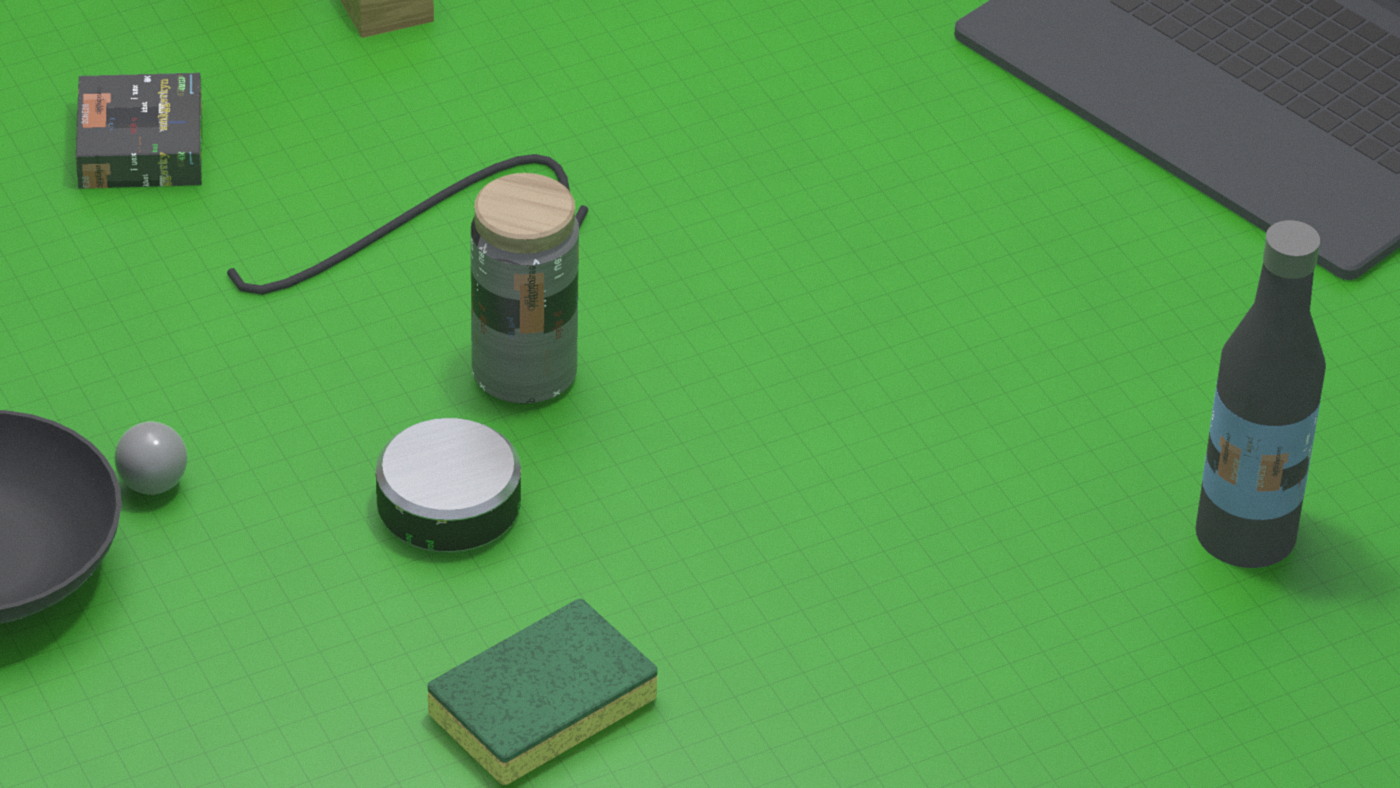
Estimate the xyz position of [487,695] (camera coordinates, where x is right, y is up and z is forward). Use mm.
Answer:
(-119, -168, 2467)

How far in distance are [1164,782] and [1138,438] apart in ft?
0.913

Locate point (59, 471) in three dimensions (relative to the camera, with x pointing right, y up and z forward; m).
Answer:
(-0.376, -0.046, 2.594)

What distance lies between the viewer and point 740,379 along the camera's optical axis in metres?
2.699

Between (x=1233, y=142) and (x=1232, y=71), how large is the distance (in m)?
0.072

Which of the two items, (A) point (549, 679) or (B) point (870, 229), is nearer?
(A) point (549, 679)

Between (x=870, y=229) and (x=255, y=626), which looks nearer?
(x=255, y=626)

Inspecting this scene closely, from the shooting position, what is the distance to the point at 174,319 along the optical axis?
2723 millimetres

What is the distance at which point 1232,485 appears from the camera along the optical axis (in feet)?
8.378

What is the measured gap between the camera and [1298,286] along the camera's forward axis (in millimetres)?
2463

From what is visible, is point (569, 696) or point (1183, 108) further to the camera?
point (1183, 108)

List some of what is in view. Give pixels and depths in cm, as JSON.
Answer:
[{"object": "jar", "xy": [524, 288], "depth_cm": 260.5}, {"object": "ball", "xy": [150, 458], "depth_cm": 258.1}]

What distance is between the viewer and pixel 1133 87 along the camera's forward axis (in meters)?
2.897

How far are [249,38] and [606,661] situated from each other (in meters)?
0.634

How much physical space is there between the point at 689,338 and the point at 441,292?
0.521 feet

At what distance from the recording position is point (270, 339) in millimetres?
2712

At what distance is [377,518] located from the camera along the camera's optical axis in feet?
8.536

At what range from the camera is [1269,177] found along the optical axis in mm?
2834
